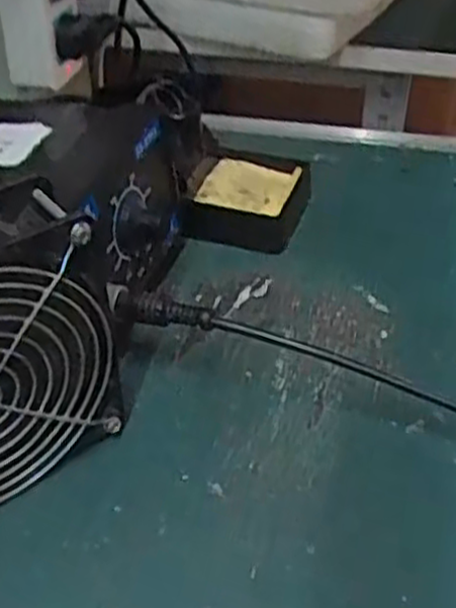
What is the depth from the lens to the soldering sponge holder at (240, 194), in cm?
48.1
